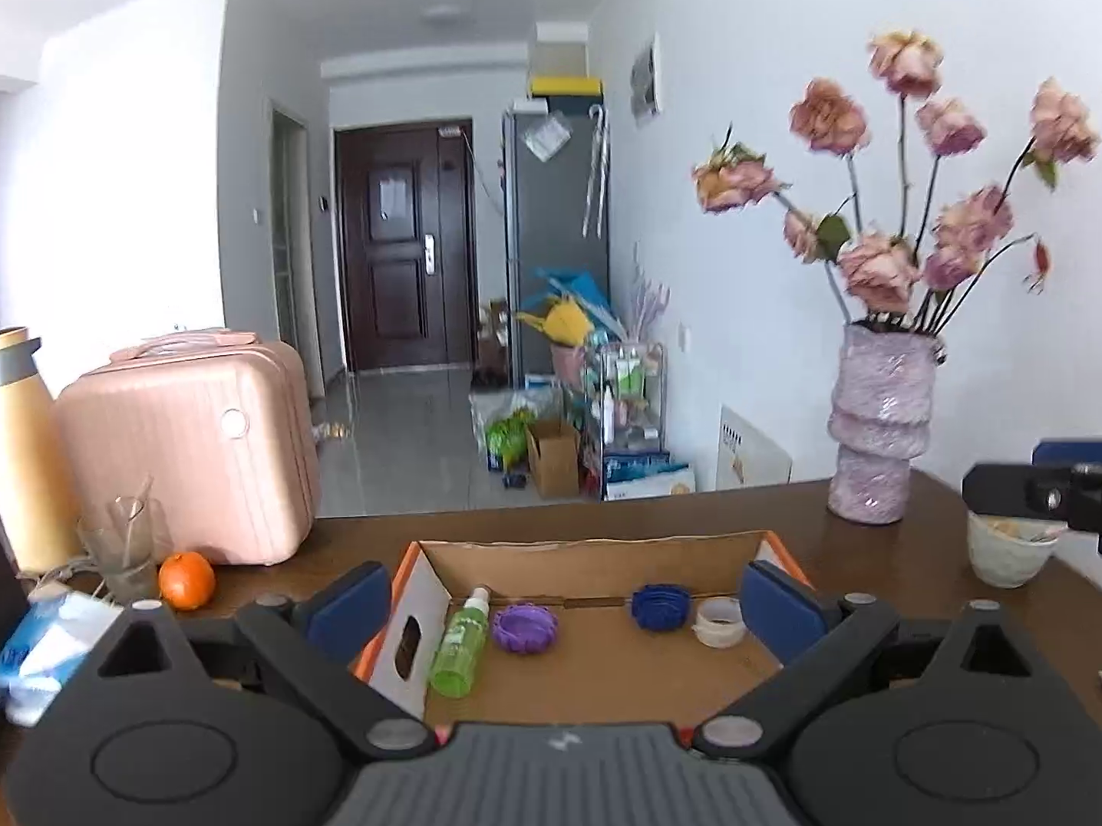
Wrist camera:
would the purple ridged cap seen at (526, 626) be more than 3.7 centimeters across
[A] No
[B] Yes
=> B
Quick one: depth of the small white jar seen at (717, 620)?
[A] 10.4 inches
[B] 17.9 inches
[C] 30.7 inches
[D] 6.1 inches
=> B
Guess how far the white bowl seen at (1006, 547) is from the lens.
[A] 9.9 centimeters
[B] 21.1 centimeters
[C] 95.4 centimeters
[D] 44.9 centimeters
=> D
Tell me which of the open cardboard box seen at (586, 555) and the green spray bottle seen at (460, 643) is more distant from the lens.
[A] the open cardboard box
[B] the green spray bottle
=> A
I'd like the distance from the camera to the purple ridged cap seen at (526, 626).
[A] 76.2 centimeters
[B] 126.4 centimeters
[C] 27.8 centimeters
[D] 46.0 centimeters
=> D
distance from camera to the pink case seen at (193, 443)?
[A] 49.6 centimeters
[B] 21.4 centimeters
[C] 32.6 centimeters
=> A
